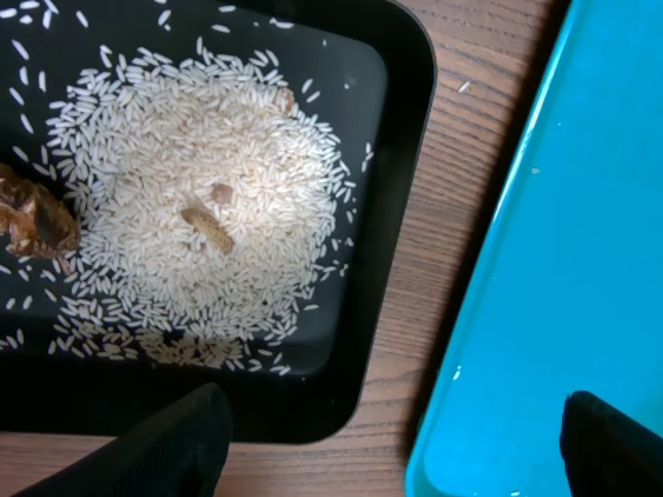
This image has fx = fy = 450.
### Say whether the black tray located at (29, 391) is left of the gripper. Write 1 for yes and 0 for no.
1

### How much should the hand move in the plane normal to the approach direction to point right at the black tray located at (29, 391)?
left 16.1 centimetres, down 7.0 centimetres

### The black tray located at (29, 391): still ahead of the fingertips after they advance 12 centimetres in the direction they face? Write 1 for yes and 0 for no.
0

